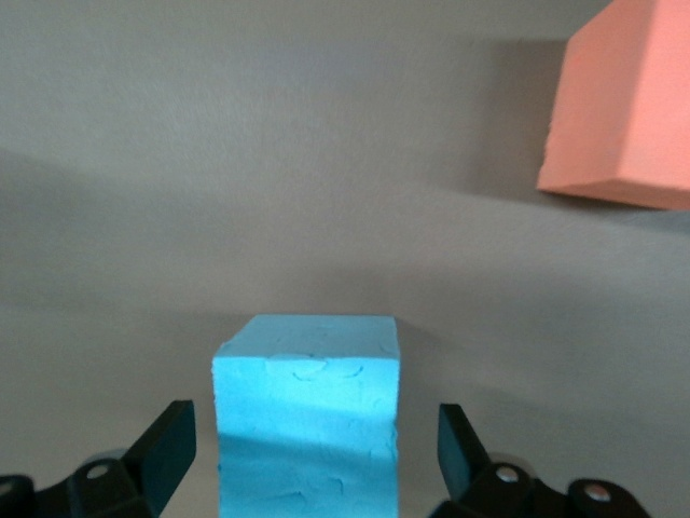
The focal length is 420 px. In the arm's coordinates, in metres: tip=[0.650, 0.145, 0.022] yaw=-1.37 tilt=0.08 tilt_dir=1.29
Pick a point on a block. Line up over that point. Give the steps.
Block: pixel (307, 410)
Going straight down, the gripper lands at: (320, 412)
Offset right in the image ≈ 0.000 m
Offset up in the image ≈ 0.014 m
Image right, in the arm's axes = (cos(yaw), sin(yaw)) = (cos(-1.37), sin(-1.37)) = (0.199, -0.980)
Image up, in the arm's axes = (-sin(yaw), cos(yaw)) = (0.980, 0.199)
Move = offset right * image right + offset up * image up = 0.000 * (0.199, -0.980) + 0.014 * (0.980, 0.199) = (0.014, 0.003) m
New position = tip + move = (0.650, 0.145) + (0.014, 0.003) = (0.664, 0.148) m
Length of the move = sqrt(0.014^2 + 0.003^2) = 0.014 m
Lined up already (within 0.02 m)? 0.014 < 0.02, so yes
